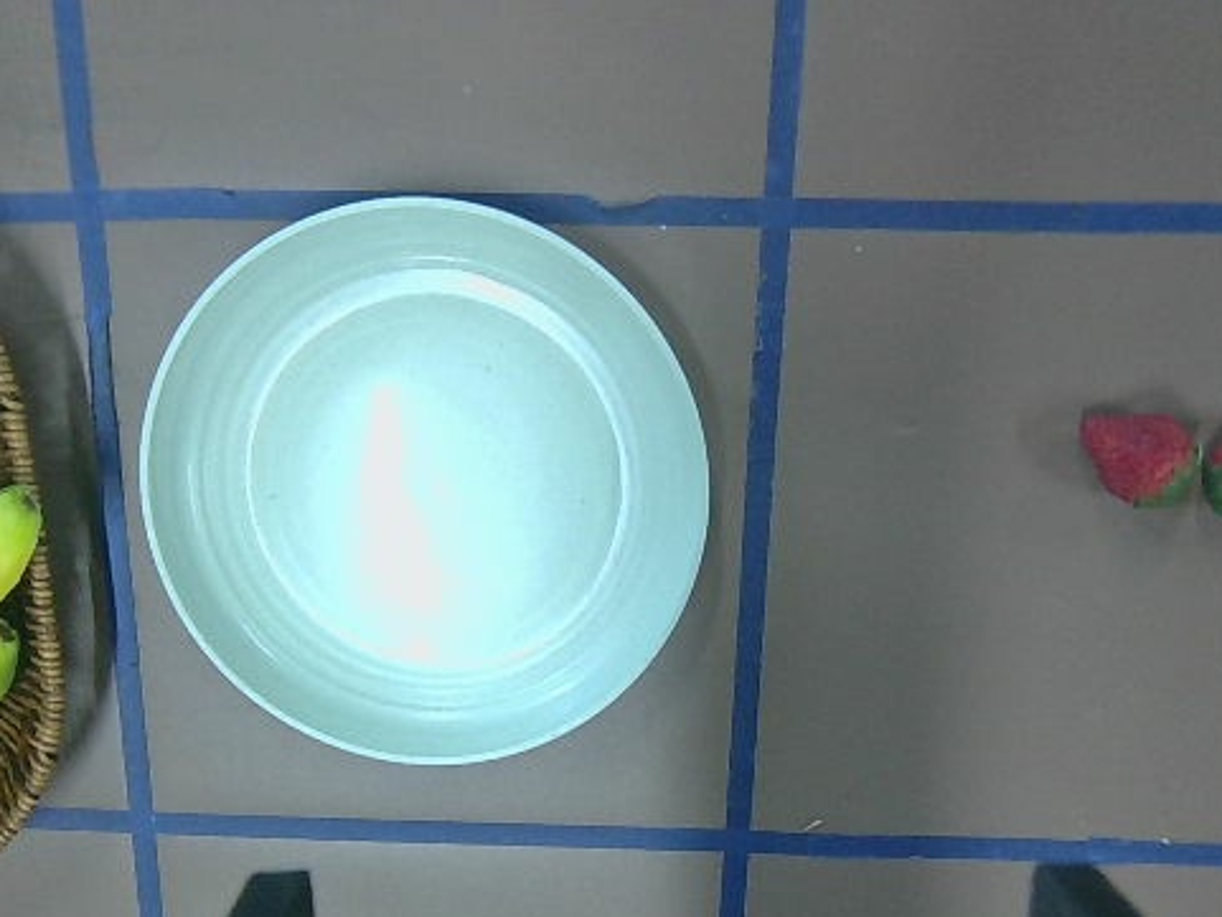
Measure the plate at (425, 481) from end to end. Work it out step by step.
Actual size ≈ 19.7 cm
Edges: (220, 277), (628, 685)
Size in the image = √((628 − 220)² + (685 − 277)²) = 577 px
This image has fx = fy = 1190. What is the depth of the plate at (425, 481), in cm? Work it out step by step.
Depth = focal length × actual size ÷ size in the image = 1190 × 19.7 ÷ 577 = 40.6 cm
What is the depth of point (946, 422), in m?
0.422
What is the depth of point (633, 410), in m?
0.413
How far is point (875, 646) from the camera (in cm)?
44.5
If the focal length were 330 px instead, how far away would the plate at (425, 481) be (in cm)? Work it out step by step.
Depth = focal length × actual size ÷ size in the image = 330 × 19.7 ÷ 577 = 11.3 cm
